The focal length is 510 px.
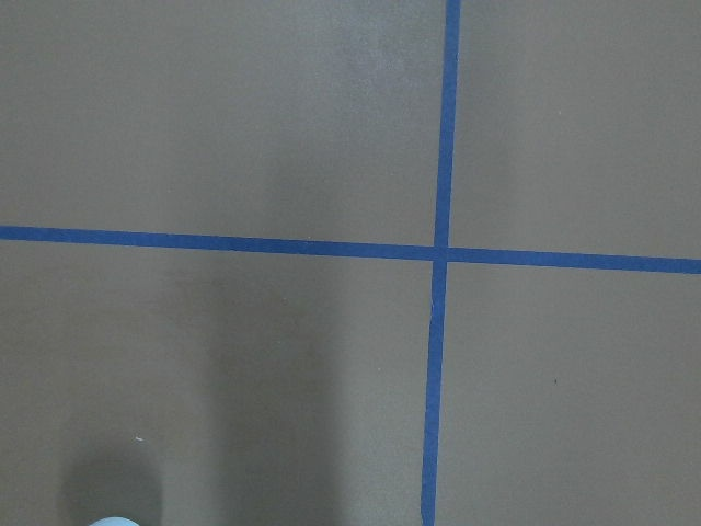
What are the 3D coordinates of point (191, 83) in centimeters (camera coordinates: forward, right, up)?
(36.8, -11.6, 12.9)

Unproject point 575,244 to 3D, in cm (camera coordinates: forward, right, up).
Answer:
(35.3, 15.7, 1.1)

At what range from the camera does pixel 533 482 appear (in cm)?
35.1

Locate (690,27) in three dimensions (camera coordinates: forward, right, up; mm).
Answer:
(352, 238, 164)

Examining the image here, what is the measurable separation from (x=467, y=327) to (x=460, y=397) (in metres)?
0.049

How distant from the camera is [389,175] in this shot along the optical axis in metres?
0.360

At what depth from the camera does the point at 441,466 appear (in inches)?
13.93

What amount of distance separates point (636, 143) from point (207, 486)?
1.273ft

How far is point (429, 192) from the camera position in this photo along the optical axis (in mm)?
358

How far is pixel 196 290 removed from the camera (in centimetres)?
36.4

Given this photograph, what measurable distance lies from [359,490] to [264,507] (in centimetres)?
6.9

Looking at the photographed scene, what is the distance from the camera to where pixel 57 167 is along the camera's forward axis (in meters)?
0.371

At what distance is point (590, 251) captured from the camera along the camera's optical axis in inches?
13.88

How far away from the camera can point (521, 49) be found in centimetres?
35.7

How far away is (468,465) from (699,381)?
6.67 inches

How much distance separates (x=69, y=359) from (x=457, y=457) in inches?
11.31

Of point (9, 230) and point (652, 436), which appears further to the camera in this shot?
point (9, 230)

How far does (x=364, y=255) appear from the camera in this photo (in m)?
0.359

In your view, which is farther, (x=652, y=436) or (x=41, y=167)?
(x=41, y=167)

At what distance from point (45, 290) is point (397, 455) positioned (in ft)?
0.922
